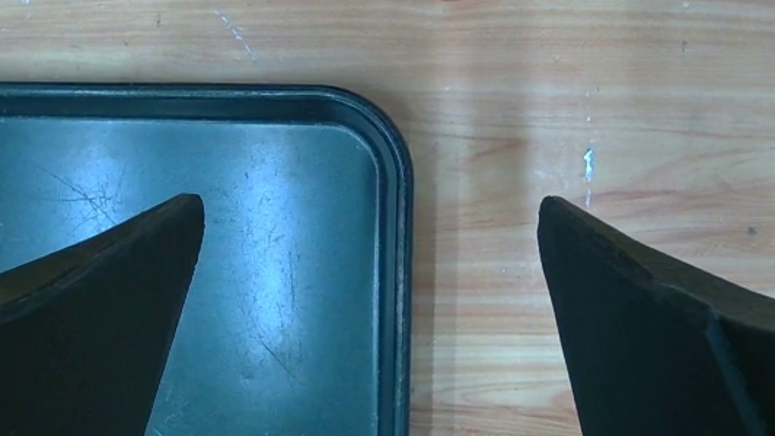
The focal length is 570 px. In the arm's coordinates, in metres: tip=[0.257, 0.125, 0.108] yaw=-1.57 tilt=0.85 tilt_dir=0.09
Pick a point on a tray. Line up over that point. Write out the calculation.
Tray: pixel (284, 392)
Spot straight below the gripper: (393, 184)
Error right in the picture ≈ -0.050 m
Error up in the picture ≈ -0.096 m
Picture right, in the arm's axes = (cos(yaw), sin(yaw)) = (cos(-1.57), sin(-1.57)) = (0.001, -1.000)
Picture up, in the arm's axes = (-sin(yaw), cos(yaw)) = (1.000, 0.001)
Move = error right × picture right + error up × picture up = -0.050 × (0.001, -1.000) + (-0.096) × (1.000, 0.001) = (-0.096, 0.050) m
Target = tip + move = (0.257, 0.125) + (-0.096, 0.050) = (0.161, 0.175) m
Distance to move = √((-0.096)² + 0.050²) = 0.108 m
Lined up already (within 0.02 m)? 0.108 ≥ 0.02, so no
